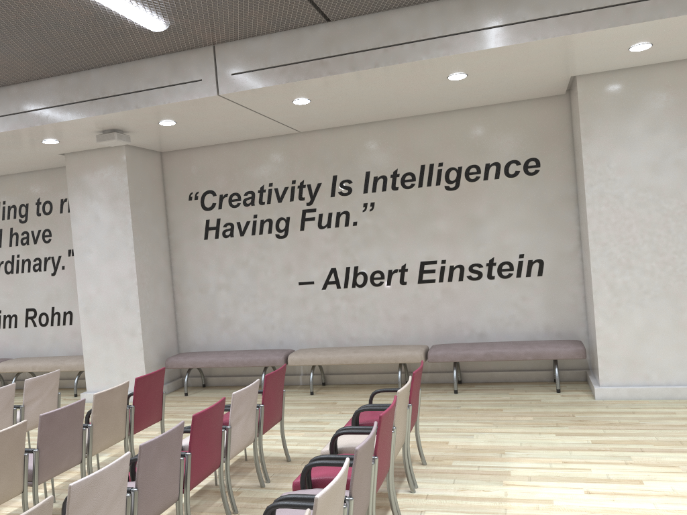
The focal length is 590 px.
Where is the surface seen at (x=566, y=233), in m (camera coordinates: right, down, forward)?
(2.74, -0.30, 7.31)

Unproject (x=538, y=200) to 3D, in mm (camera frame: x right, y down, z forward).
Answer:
(2421, -719, 7389)

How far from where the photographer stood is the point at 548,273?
7.39 meters

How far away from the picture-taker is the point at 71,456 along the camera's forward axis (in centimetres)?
450

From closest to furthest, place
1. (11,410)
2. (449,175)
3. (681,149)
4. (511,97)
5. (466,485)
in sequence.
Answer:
(466,485)
(11,410)
(681,149)
(511,97)
(449,175)

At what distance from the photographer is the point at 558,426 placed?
224 inches

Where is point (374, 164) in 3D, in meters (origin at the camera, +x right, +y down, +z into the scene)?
(0.42, -1.25, 7.96)

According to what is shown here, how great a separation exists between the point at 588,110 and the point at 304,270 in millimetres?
4109

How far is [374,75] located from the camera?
5.71 meters

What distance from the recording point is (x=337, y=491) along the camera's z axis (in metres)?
2.61

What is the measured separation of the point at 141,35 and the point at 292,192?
3237mm

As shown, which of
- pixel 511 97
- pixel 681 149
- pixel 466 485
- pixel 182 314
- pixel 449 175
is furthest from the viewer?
pixel 182 314

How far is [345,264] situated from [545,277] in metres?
2.59

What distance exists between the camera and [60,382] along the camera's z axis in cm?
952

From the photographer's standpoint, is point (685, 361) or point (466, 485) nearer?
point (466, 485)

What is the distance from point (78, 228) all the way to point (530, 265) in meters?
6.13

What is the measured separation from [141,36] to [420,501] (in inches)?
186

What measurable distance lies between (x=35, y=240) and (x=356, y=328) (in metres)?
5.49

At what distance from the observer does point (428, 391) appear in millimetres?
7411

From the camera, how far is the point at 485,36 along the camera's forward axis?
519 centimetres

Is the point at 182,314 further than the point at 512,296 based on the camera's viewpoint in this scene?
Yes

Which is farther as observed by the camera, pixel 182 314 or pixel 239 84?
pixel 182 314

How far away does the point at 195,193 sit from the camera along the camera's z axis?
28.7 feet
